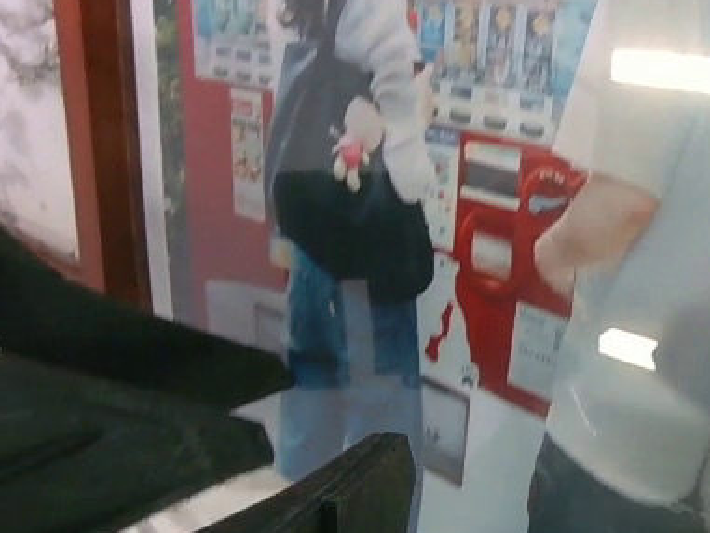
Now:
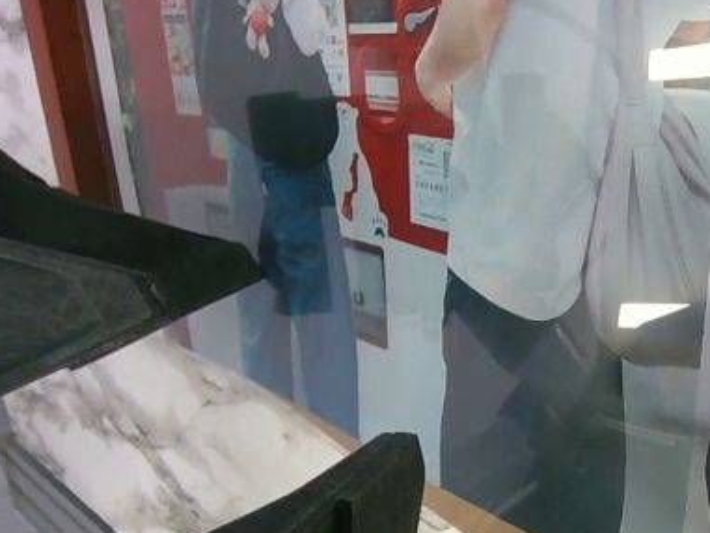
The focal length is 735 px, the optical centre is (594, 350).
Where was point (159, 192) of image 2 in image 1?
[198, 281]
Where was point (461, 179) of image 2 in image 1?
[572, 358]
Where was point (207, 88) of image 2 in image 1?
[276, 200]
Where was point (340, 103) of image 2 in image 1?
[438, 254]
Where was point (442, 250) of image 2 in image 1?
[541, 415]
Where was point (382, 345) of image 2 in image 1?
[455, 483]
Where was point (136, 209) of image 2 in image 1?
[168, 291]
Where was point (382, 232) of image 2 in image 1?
[471, 382]
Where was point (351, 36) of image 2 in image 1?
[462, 198]
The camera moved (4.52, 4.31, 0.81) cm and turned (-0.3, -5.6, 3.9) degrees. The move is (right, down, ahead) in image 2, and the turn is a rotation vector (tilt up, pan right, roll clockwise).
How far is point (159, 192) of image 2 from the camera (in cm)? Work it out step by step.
Same point in image 1: (198, 281)
Lens distortion: small
Without the rotation = (198, 281) rotated by (0.3, 5.6, -3.9) degrees = (282, 304)
Disparity in x = 282 - 159 = 123 px
Pixels from centre = 282 - 594 = -312 px
Depth = (focal length * move right - pixels from centre * move ahead) / disparity = (735 * 4.52 - (-312) * 0.81) / 123 = (3322.2 - (-252.72)) / 123 = 3574.92 / 123 = 29.1 cm
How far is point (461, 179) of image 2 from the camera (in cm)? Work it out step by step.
Same point in image 1: (572, 358)
Lens distortion: small
Without the rotation = (572, 358) rotated by (0.3, 5.6, -3.9) degrees = (644, 353)
Disparity in x = 644 - 461 = 183 px
Pixels from centre = 644 - 594 = 50 px
Depth = (focal length * move right - pixels from centre * move ahead) / disparity = (735 * 4.52 - 50 * 0.81) / 183 = (3322.2 - 40.5) / 183 = 3281.7 / 183 = 17.9 cm
